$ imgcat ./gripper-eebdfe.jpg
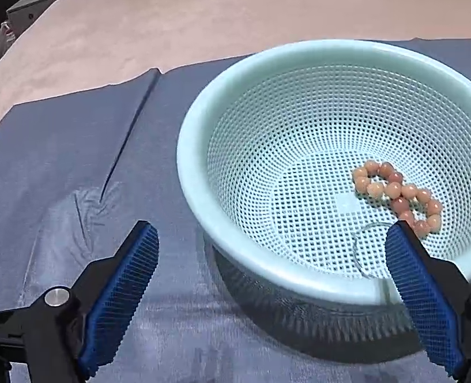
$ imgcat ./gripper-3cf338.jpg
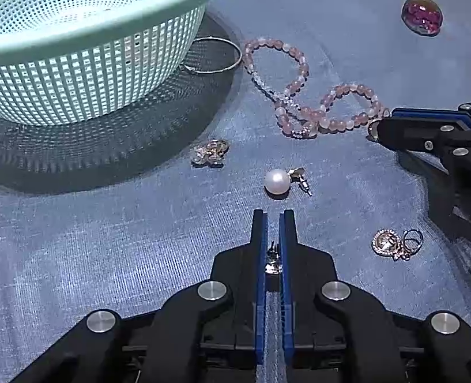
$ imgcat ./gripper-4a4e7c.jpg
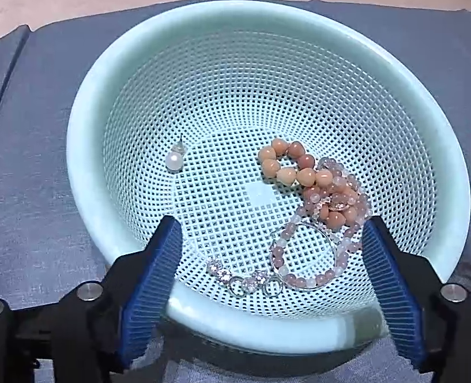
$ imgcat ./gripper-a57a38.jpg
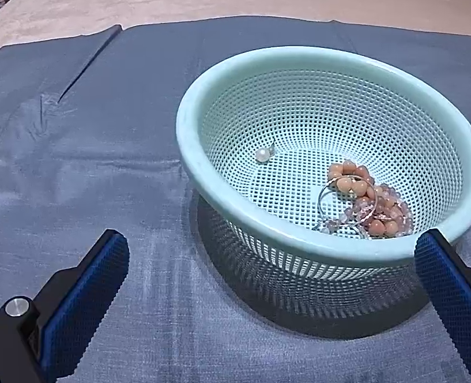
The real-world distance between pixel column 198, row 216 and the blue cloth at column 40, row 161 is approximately 16.4 centimeters.
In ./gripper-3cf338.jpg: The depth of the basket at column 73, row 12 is 23.4 centimeters.
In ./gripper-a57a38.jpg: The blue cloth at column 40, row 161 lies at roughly 29.7 centimeters from the camera.
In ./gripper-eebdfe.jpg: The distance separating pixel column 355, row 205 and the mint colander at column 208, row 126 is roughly 11.7 centimeters.
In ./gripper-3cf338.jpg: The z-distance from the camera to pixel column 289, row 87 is 21.0 centimeters.
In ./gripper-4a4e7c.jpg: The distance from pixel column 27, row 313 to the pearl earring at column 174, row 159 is 15.5 centimeters.
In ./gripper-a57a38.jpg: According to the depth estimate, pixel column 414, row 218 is 24.5 centimeters from the camera.
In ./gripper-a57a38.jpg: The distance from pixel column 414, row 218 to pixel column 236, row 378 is 17.0 centimeters.
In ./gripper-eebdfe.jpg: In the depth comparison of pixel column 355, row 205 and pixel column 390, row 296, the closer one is pixel column 390, row 296.
